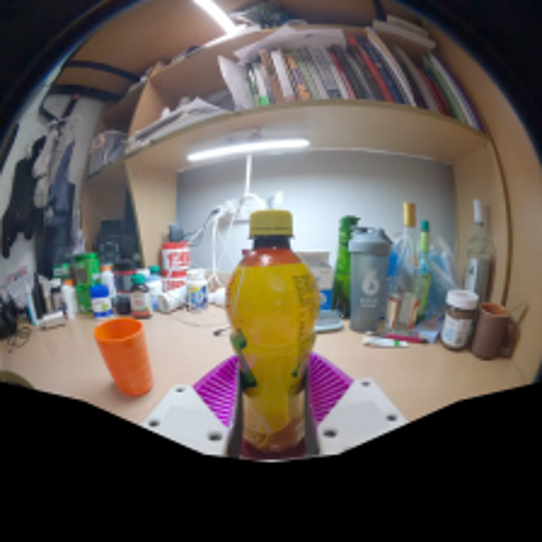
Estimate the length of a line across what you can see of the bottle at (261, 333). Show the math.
Actual span ≈ 4.3 cm
Edge pixels: (231, 333), (313, 333)
Span in pixels = 313 - 231 = 82 px
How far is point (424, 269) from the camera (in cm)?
39.0
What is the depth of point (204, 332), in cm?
42.3
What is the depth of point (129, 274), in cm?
54.4
